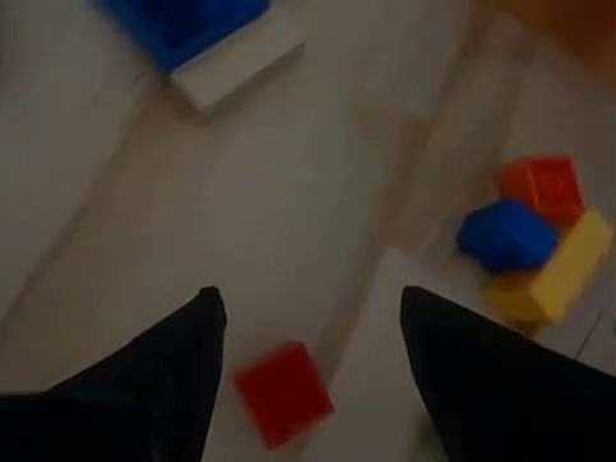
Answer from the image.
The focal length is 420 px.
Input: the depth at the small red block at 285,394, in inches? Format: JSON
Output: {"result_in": 6.7}
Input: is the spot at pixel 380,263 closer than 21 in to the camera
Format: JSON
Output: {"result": true}
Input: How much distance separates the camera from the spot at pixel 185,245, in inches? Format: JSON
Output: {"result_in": 7.4}
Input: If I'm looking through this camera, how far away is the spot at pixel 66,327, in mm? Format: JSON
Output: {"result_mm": 166}
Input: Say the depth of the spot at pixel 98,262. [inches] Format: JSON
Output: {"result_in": 6.9}
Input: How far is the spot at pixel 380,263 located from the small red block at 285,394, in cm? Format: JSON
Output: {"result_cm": 8.3}
